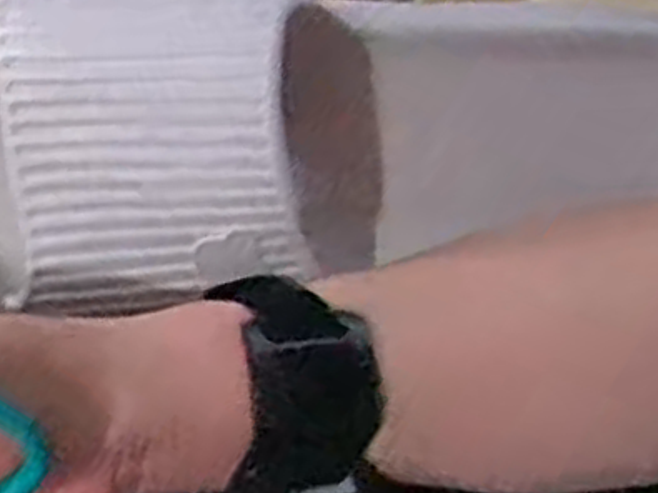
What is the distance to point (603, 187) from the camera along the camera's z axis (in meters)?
0.424

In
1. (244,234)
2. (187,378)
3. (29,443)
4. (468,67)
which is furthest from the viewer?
(468,67)

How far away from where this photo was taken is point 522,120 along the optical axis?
0.409 metres

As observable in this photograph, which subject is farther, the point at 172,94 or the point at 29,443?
the point at 172,94

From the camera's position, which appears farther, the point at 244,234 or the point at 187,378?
the point at 244,234

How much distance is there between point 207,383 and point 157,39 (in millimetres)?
104

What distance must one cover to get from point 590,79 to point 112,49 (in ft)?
0.525

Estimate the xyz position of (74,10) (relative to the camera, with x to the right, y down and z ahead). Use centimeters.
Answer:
(-7.8, -7.3, 35.3)

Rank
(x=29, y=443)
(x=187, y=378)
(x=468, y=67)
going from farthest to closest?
(x=468, y=67)
(x=187, y=378)
(x=29, y=443)

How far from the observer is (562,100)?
404mm

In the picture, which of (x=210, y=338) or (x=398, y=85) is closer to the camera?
(x=210, y=338)

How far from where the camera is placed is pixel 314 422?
0.326 metres

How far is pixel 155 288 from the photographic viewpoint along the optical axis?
0.364 metres

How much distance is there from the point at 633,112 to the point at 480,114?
0.163 ft

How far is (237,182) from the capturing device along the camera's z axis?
335 mm

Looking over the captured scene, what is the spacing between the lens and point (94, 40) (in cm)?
34.3

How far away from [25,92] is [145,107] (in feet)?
0.132

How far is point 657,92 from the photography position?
402mm

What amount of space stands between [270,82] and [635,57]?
5.42 inches

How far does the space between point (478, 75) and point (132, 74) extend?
0.122m

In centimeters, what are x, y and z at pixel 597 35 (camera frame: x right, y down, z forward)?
(8.5, -6.8, 38.9)

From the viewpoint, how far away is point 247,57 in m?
0.323

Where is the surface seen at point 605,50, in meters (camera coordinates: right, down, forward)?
(0.088, -0.063, 0.392)
